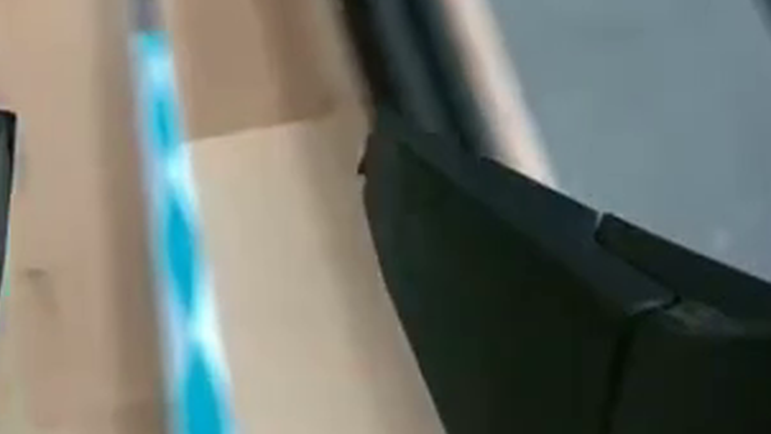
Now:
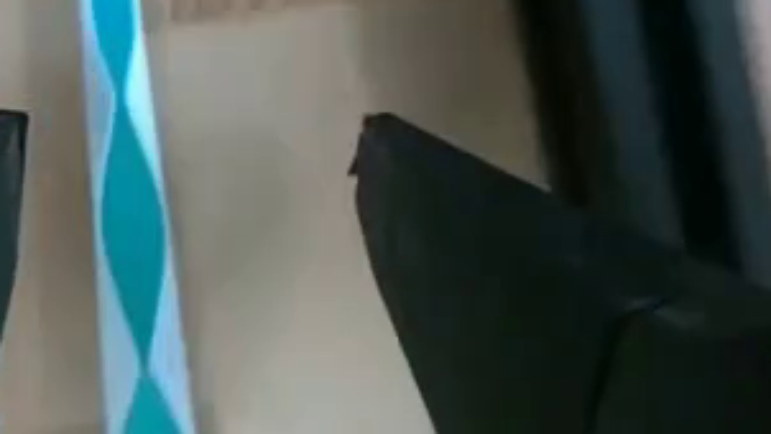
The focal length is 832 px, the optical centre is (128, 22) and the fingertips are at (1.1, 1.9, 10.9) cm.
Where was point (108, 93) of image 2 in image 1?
[159, 176]
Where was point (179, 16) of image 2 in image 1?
[199, 134]
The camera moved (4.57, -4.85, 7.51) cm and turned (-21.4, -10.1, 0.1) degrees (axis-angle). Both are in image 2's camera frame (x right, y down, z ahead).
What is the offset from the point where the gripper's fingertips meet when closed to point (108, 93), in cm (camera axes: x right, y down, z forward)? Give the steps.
Same point in image 1: (159, 176)
Lens distortion: small
Corrected for the turn = (159, 176) rotated by (21.4, 10.1, -0.1) degrees = (310, -140)
Shift in y = -140 - 93 = -233 px
Pixels from centre = -140 - 22 = -162 px
Depth = (focal length * move down - pixels from centre * move ahead) / shift = (832 * (-4.85) - (-162) * 7.51) / (-233) = (-4035.2 - (-1216.62)) / (-233) = -2818.58 / (-233) = 12.1 cm
Right of the camera = (x - centre x) * depth / focal length = (108 - 128) * 12.1 / 832 = -0.3 cm
Down from the camera = (y - centre y) * depth / focal length = (93 - 22) * 12.1 / 832 = 1.0 cm
From the fingertips = (right, down, depth) - fingertips = (-0.3, 1.0, 12.1) - (1.1, 1.9, 10.9) = (-1.4, -0.9, 1.2) cm
Between the fingers? maybe
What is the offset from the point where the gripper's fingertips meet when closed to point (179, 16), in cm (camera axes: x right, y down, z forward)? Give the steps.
Same point in image 1: (199, 134)
Lens distortion: small
Corrected for the turn = (199, 134) rotated by (21.4, 10.1, -0.1) degrees = (355, -184)
Shift in y = -184 - 16 = -200 px
Pixels from centre = -184 - 22 = -206 px
Depth = (focal length * move down - pixels from centre * move ahead) / shift = (832 * (-4.85) - (-206) * 7.51) / (-200) = (-4035.2 - (-1547.06)) / (-200) = -2488.14 / (-200) = 12.4 cm
Right of the camera = (x - centre x) * depth / focal length = (179 - 128) * 12.4 / 832 = 0.8 cm
Down from the camera = (y - centre y) * depth / focal length = (16 - 22) * 12.4 / 832 = -0.1 cm
From the fingertips = (right, down, depth) - fingertips = (0.8, -0.1, 12.4) - (1.1, 1.9, 10.9) = (-0.3, -2.0, 1.5) cm
Between the fingers? no
